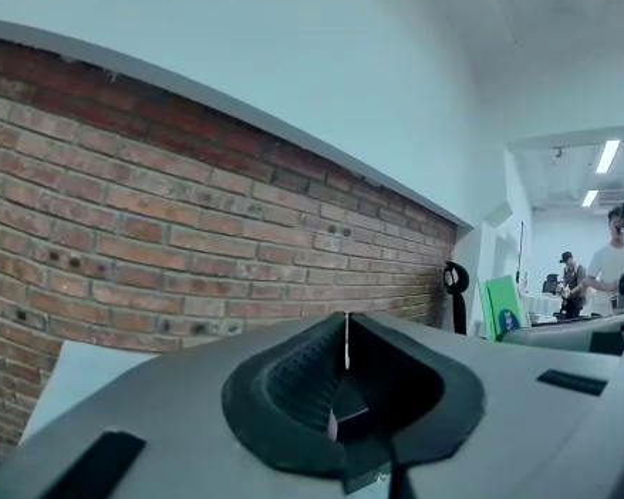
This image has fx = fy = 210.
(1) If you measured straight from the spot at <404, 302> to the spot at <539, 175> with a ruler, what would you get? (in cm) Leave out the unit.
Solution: 465.9
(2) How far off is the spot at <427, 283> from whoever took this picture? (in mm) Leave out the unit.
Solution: 1142
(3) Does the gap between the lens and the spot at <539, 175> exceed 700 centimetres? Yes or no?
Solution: no
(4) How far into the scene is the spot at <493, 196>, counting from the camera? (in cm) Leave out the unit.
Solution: 108.0
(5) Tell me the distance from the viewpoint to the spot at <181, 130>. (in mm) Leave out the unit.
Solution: 457
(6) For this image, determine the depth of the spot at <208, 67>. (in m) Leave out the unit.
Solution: 0.348
